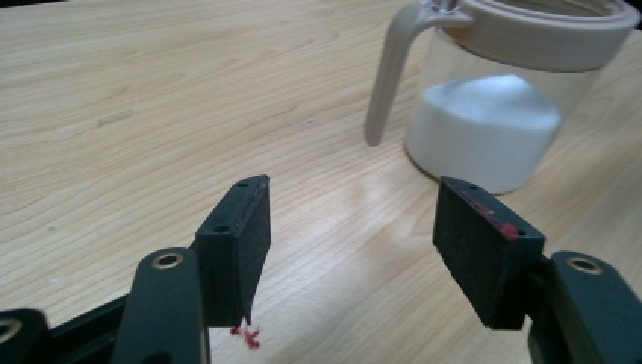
the jar at (492, 114) observed depth:
16 centimetres
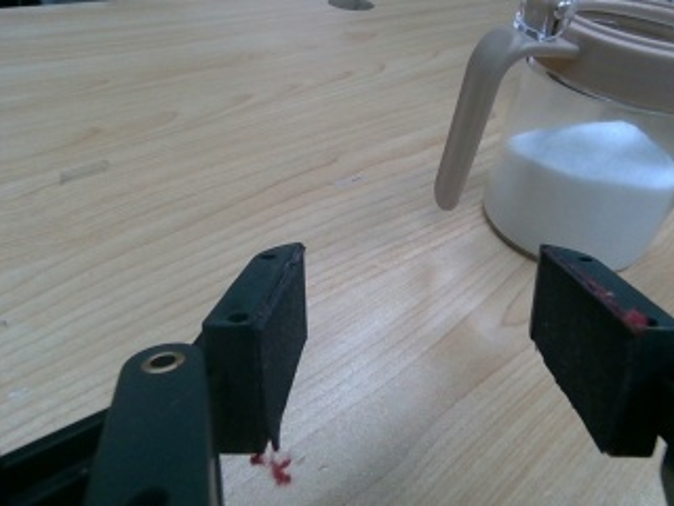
the jar at (605, 180) observed depth:
16 centimetres
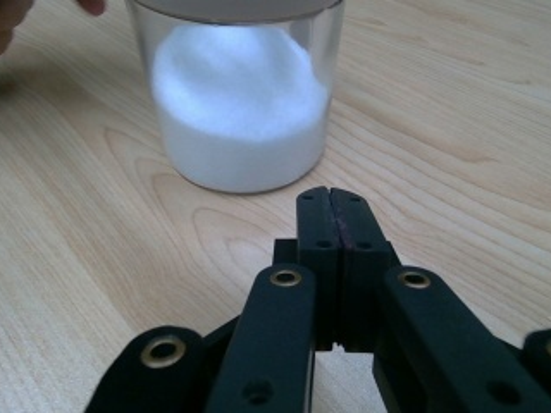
the jar at (236, 95) observed depth:
13 centimetres
